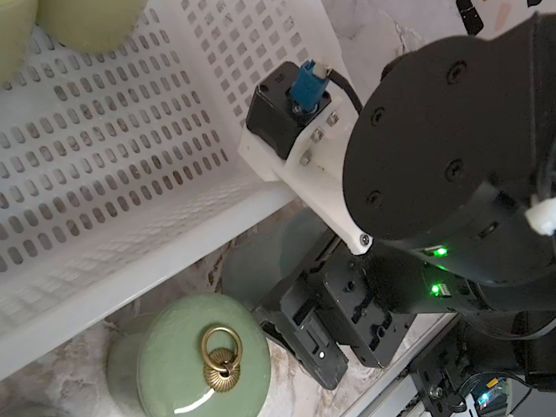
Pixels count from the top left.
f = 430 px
Given the spot at pixel 421,88 and the spot at pixel 528,205, the farther one from the lens is the spot at pixel 421,88.
The spot at pixel 153,350 sits 8.2 inches from the camera.
The spot at pixel 489,160 sits 4.5 inches from the camera.
The straight-line distance between the spot at pixel 153,350 and the spot at pixel 421,88 is 6.4 inches.
